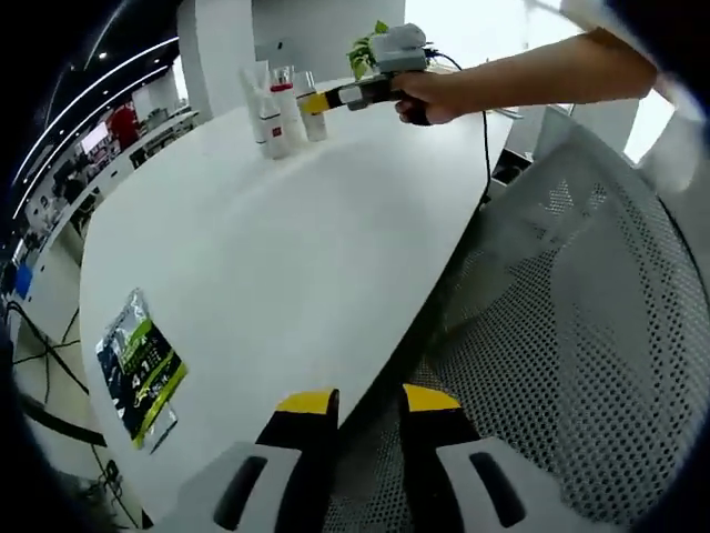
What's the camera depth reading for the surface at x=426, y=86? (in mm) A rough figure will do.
203
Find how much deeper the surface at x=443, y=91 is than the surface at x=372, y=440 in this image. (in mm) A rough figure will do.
73
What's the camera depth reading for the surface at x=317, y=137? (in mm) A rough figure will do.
311
